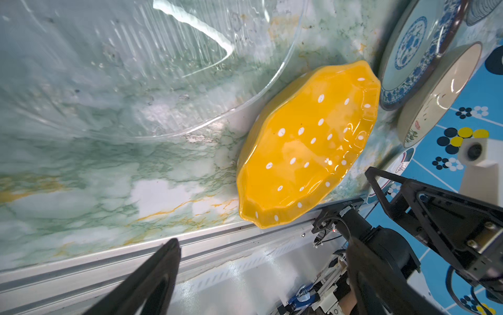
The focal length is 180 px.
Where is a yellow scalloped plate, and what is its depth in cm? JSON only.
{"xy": [306, 141], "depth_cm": 19.7}
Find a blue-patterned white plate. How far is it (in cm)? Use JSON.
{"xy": [430, 20], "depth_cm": 21.7}
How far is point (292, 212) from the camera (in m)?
0.251
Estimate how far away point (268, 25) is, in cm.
11.7
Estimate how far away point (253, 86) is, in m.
0.135
